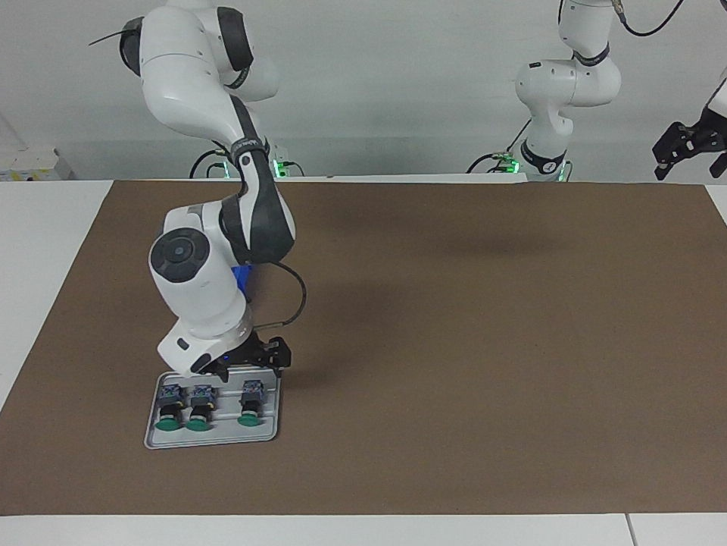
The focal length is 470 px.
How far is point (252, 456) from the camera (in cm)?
83.4
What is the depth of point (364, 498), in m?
0.794
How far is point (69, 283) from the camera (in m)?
1.038
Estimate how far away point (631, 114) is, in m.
1.850
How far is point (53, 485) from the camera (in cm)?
79.8
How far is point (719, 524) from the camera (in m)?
0.784
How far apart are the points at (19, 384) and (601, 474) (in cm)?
109.9
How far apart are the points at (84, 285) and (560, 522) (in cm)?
107.0
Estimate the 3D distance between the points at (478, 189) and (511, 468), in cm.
69.8
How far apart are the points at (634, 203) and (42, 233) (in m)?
1.472
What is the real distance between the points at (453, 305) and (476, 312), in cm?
5.2
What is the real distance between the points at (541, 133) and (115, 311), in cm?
111.4
